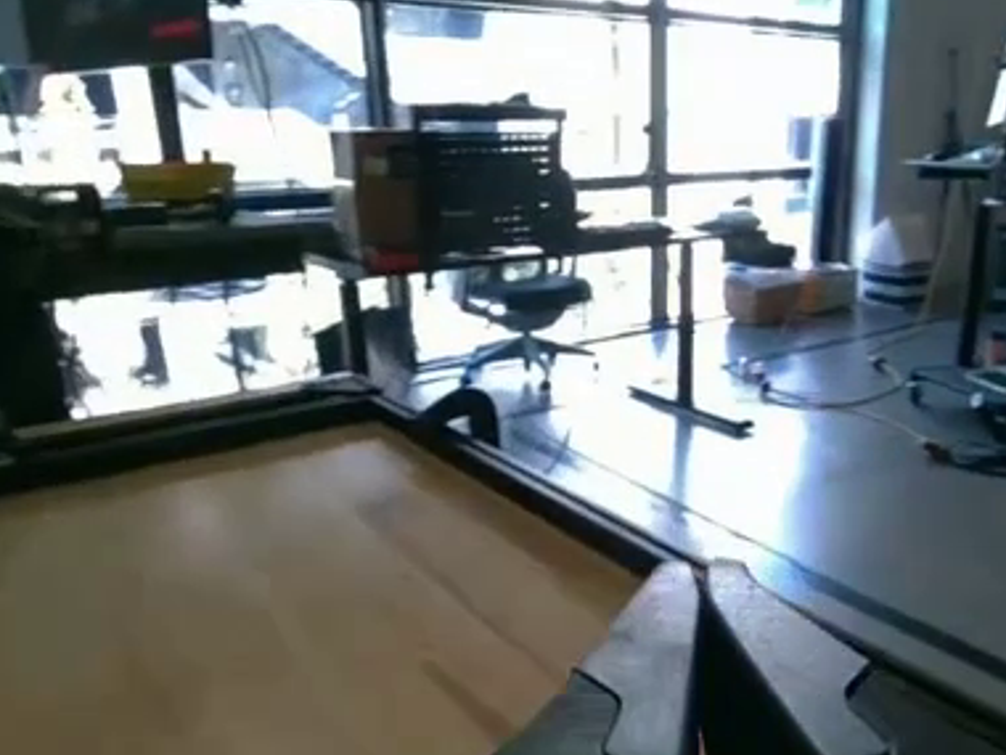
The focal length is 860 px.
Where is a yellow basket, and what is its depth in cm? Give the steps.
Pixel: (165, 181)
Opposite edges: (123, 181), (231, 181)
Apparent size = 231 − 123 = 108 px
True size ≈ 14.9 cm
Distance = focal length × true size ÷ apparent size = 860 × 14.9 ÷ 108 = 118.6 cm
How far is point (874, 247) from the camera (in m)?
5.187
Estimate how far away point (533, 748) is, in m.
0.062
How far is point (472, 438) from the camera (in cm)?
68.7
